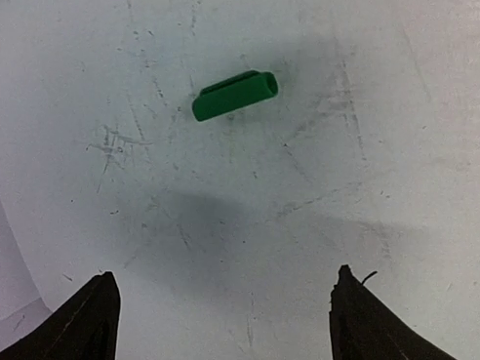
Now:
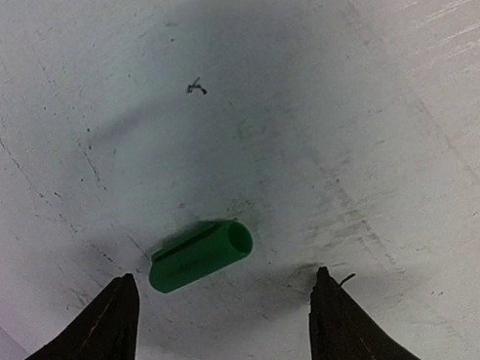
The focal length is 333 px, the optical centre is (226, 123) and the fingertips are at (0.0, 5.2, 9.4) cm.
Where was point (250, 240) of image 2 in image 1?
[277, 89]
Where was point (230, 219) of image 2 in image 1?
[270, 72]
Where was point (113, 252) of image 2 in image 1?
[169, 86]
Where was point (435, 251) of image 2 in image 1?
[392, 149]
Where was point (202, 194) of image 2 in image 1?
[259, 51]
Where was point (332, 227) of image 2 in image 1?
[330, 99]
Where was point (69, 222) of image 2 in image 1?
[146, 58]
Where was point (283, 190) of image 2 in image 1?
[309, 61]
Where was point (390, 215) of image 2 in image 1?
[369, 103]
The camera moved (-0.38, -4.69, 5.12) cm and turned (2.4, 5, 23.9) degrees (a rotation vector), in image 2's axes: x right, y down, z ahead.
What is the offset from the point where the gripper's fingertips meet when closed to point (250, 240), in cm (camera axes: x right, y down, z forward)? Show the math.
In image 1: (277, 89)
Lens distortion: small
With the camera's turn undone = (277, 89) rotated by (-2.4, -5, -23.9) degrees = (233, 91)
Parallax in y = 91 - 240 = -149 px
Pixels from centre = 91 - 123 = -32 px
Depth = (focal length × move down - pixels from centre × move ahead) / parallax = (333 × (-4.69) - (-32) × 5.12) / (-149) = (-1561.77 - (-163.84)) / (-149) = -1397.93 / (-149) = 9.4 cm
Right of the camera = (x - centre x) × depth / focal length = (250 - 226) × 9.4 / 333 = 0.7 cm
Down from the camera = (y - centre y) × depth / focal length = (240 - 123) × 9.4 / 333 = 3.3 cm
From the fingertips = (right, down, depth) - fingertips = (0.7, 3.3, 9.4) - (0.0, 5.2, 9.4) = (0.7, -1.9, 0.0) cm
Between the fingers? maybe
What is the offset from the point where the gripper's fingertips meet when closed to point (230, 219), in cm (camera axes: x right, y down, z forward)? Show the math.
In image 1: (270, 72)
Lens distortion: small
With the camera's turn undone = (270, 72) rotated by (-2.4, -5, -23.9) degrees = (220, 79)
Parallax in y = 79 - 219 = -140 px
Pixels from centre = 79 - 123 = -44 px
Depth = (focal length × move down - pixels from centre × move ahead) / parallax = (333 × (-4.69) - (-44) × 5.12) / (-140) = (-1561.77 - (-225.28)) / (-140) = -1336.49 / (-140) = 9.5 cm
Right of the camera = (x - centre x) × depth / focal length = (230 - 226) × 9.5 / 333 = 0.1 cm
Down from the camera = (y - centre y) × depth / focal length = (219 - 123) × 9.5 / 333 = 2.7 cm
From the fingertips = (right, down, depth) - fingertips = (0.1, 2.7, 9.5) - (0.0, 5.2, 9.4) = (0.1, -2.5, 0.1) cm
Between the fingers? no
